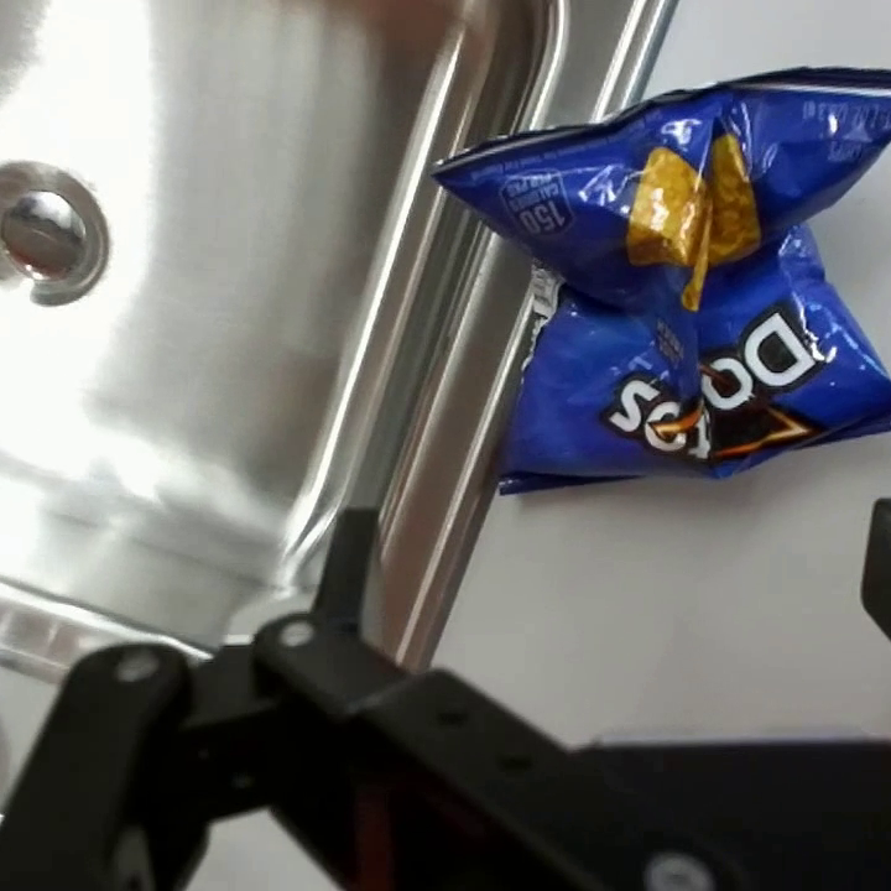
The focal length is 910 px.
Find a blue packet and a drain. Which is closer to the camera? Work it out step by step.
Blue packet: at (657, 189), depth ≈ 25.0 cm
Drain: at (35, 220), depth ≈ 42.4 cm
Comparison: 25.0 < 42.4
Answer: blue packet
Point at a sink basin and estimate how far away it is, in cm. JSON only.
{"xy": [90, 307], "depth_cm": 43.4}
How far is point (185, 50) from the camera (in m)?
0.397
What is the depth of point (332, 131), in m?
0.401
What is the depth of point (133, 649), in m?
0.110
